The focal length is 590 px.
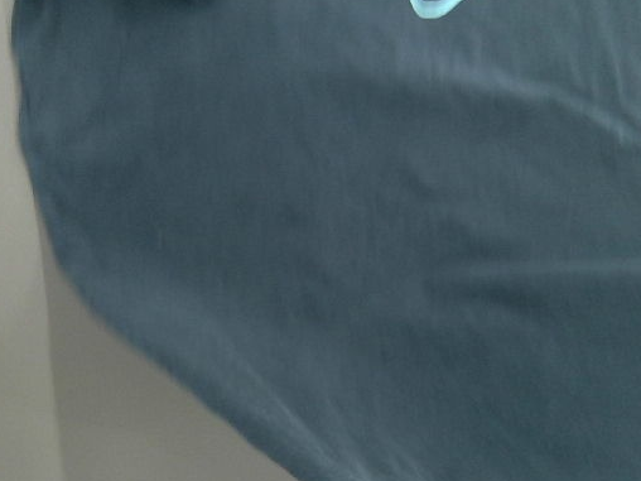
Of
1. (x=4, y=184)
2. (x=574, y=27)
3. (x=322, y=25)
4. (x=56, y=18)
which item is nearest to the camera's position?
(x=4, y=184)

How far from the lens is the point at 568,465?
38.2cm

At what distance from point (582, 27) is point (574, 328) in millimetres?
226

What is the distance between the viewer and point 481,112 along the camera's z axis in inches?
16.10

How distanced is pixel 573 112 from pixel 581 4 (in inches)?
3.52

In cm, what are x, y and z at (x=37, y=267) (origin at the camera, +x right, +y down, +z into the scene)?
(-15.6, 1.5, 31.9)

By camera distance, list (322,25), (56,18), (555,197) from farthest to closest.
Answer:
(555,197), (322,25), (56,18)

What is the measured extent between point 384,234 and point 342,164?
0.171 feet

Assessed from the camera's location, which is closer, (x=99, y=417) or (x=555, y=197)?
(x=99, y=417)

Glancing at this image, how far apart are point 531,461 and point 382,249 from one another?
0.166 metres

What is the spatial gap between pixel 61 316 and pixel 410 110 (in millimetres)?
251

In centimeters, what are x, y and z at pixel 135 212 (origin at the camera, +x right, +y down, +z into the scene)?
(-10.8, -1.6, 34.1)

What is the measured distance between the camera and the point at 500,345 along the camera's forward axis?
385mm

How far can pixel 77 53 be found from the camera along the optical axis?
0.344 m

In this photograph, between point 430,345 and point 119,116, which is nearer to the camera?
point 119,116

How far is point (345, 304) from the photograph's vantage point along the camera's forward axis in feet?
1.201

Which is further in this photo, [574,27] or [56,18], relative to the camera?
[574,27]

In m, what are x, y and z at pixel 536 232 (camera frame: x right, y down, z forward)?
(0.148, -0.005, 0.405)

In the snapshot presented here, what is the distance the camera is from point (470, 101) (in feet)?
1.335

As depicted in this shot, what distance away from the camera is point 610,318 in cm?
40.9

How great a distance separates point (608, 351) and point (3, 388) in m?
0.379

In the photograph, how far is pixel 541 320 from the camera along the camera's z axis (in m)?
0.395

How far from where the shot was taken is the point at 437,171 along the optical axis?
1.292ft
